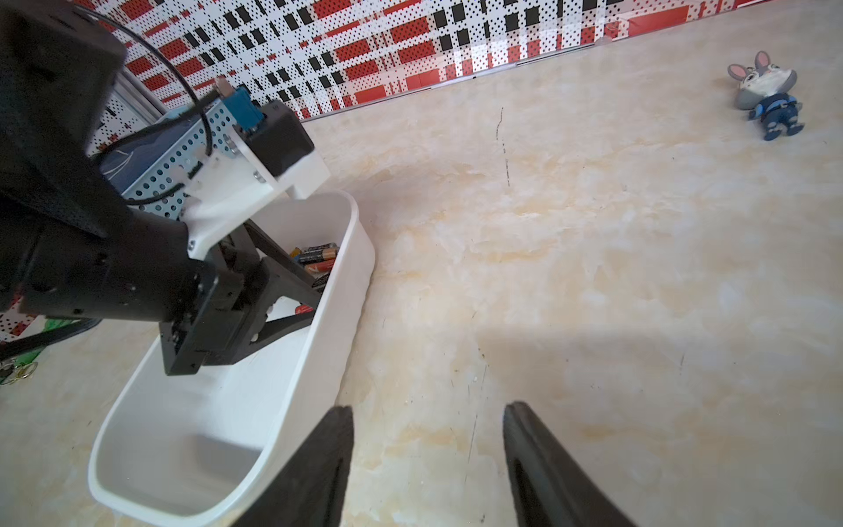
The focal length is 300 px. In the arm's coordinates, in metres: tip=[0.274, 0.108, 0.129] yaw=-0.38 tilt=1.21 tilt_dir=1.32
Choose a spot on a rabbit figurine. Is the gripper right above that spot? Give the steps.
Rabbit figurine: at (766, 93)
Spot straight below the gripper: (487, 481)
Gap right in the picture ≈ 0.277 m
Gap up in the picture ≈ 0.244 m
Picture right, in the arm's axes = (cos(yaw), sin(yaw)) = (cos(-0.38), sin(-0.38)) = (0.929, -0.371)
Picture up, in the arm's axes = (-sin(yaw), cos(yaw)) = (0.371, 0.929)
Move = gap right * picture right + gap up * picture up = 0.277 * (0.929, -0.371) + 0.244 * (0.371, 0.929) = (0.348, 0.124) m
Target = tip + move = (0.274, 0.108) + (0.348, 0.124) = (0.622, 0.232) m
Length of the move = sqrt(0.348^2 + 0.124^2) = 0.369 m
Lined up (within 0.02 m)? 0.369 >= 0.02, so no
